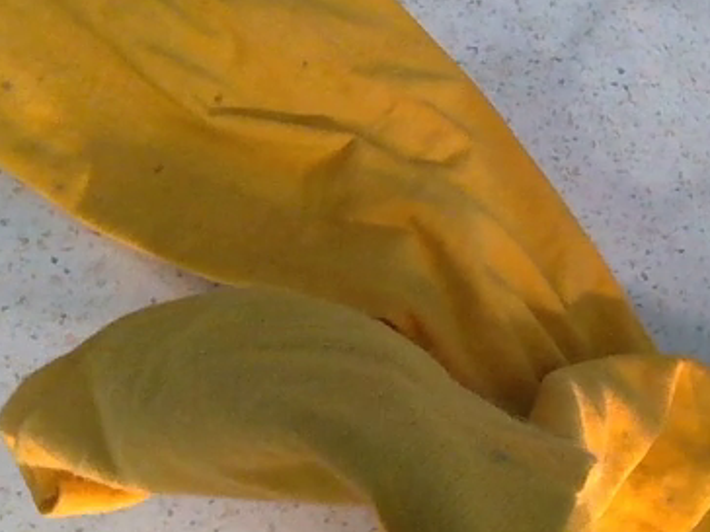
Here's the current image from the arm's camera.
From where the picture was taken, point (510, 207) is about 12.6 in away.
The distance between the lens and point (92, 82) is 11.2 in.
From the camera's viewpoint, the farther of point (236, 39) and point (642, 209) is point (642, 209).
